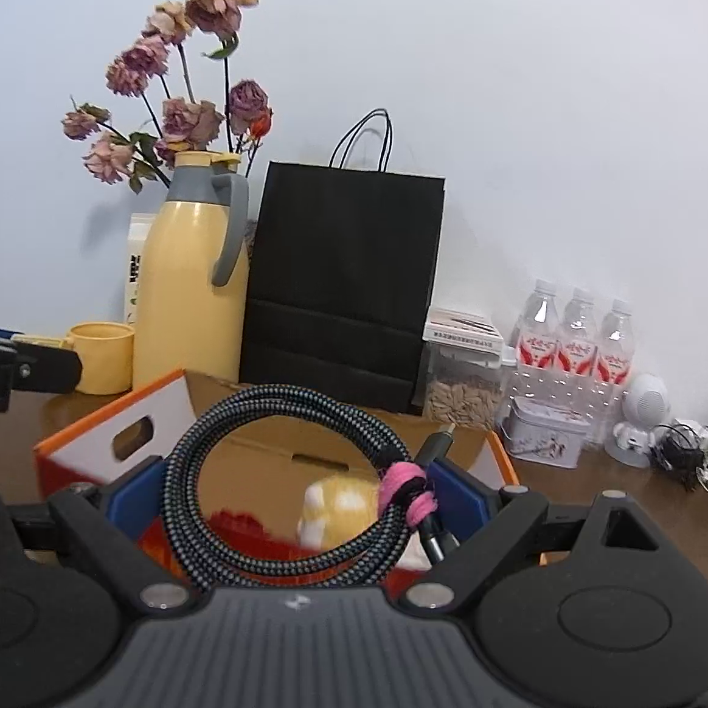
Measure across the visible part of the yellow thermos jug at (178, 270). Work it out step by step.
Real span ≈ 13.1 cm
Edges: (140, 267), (247, 277)
Apparent span = √((247 − 140)² + (277 − 267)²) = 107 px
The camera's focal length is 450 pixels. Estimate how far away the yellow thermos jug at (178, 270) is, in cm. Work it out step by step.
Distance = focal length × real span / apparent span = 450 × 13.1 / 107 = 55.1 cm
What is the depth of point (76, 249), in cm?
87.3
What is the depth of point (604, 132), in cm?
50.9
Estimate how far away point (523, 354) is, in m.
0.58
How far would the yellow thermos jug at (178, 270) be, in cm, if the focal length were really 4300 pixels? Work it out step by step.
Distance = focal length × real span / apparent span = 4300 × 13.1 / 107 = 526.4 cm
